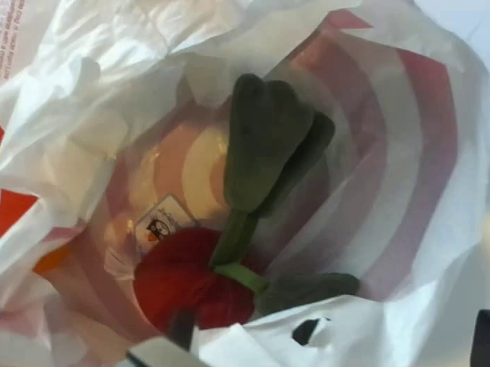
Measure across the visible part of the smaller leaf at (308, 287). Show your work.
Actual size ≈ 6.7 cm
Edge pixels: (256, 299), (355, 277)
Size in the image = sqrt((355 - 256)^2 + (299 - 277)^2) = 101 px
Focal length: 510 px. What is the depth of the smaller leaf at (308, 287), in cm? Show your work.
Depth = focal length * actual size / size in the image = 510 * 6.7 / 101 = 33.8 cm
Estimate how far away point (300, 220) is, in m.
0.359
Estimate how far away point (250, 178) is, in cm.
32.0
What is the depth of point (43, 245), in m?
0.259
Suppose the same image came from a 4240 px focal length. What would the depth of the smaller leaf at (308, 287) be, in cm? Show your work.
Depth = focal length * actual size / size in the image = 4240 * 6.7 / 101 = 281.3 cm
